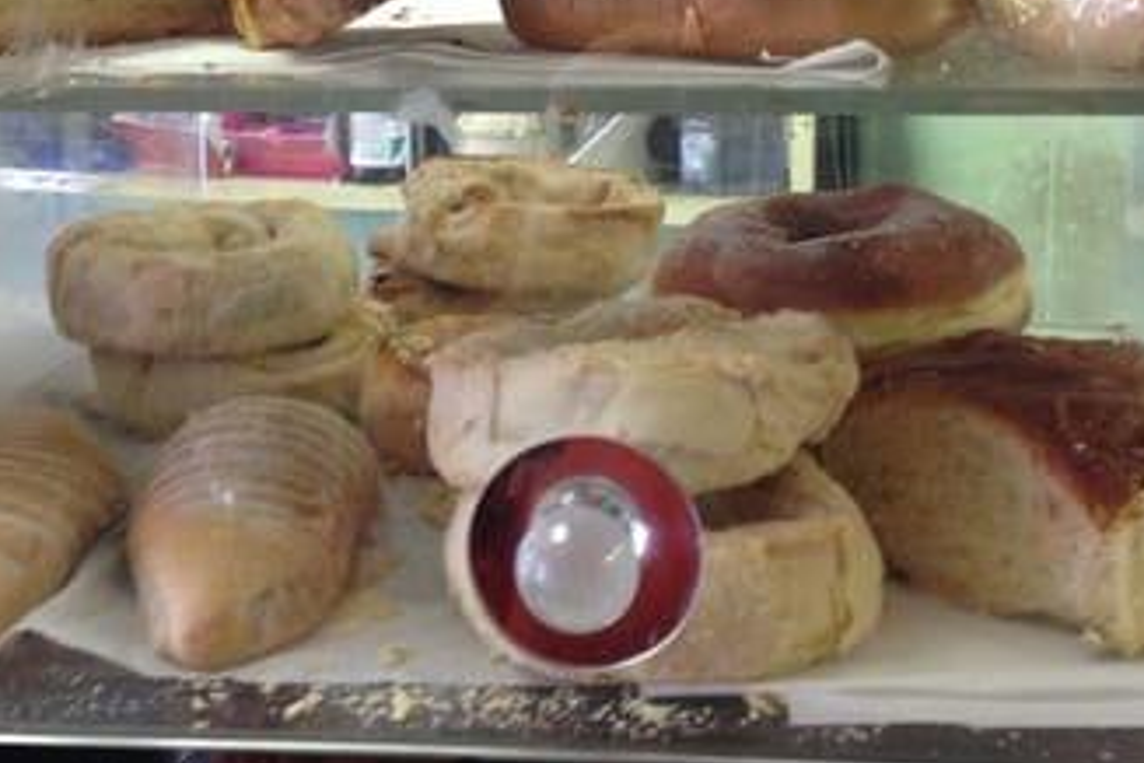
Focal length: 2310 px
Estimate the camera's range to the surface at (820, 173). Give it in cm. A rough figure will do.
76
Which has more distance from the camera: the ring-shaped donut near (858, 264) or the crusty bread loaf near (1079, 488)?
ring-shaped donut
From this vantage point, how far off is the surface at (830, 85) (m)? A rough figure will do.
0.60
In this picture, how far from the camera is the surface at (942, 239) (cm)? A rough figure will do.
74
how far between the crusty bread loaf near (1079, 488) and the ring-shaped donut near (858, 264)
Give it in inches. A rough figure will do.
5
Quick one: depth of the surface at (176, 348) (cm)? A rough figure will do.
75
